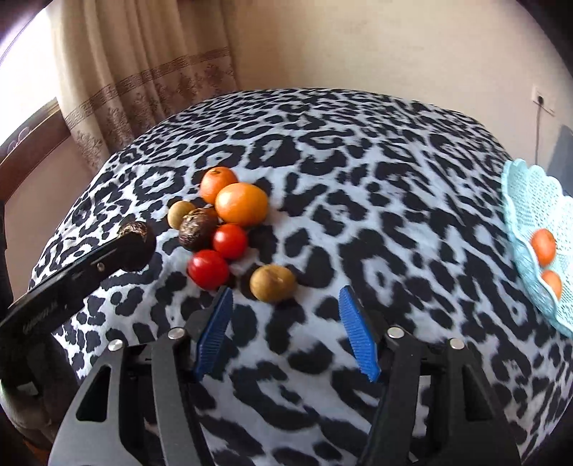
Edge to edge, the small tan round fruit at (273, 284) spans 3.0 cm.
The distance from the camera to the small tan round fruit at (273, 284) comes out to 13.3 cm.
